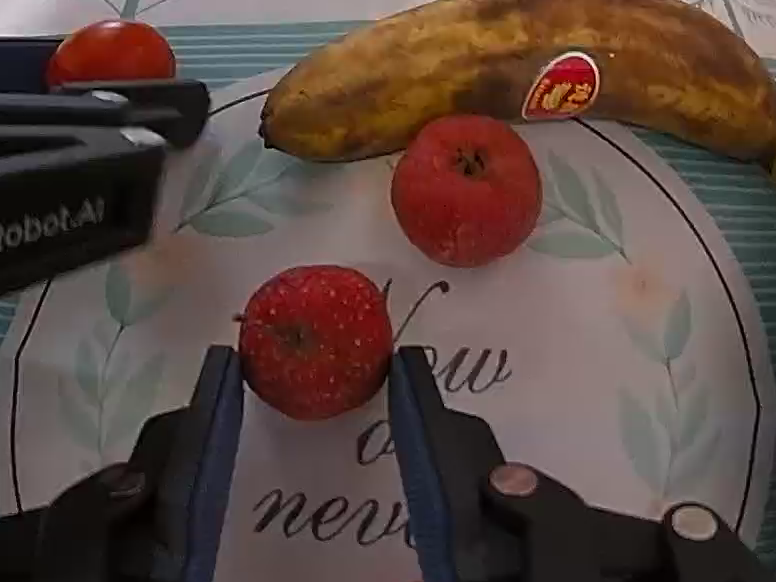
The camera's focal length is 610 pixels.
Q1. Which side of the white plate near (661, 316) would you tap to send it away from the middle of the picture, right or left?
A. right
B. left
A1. B

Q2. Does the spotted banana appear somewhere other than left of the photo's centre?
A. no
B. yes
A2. B

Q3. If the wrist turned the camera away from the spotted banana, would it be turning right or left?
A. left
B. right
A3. A

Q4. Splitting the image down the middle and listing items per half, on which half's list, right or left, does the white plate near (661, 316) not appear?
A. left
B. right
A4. A

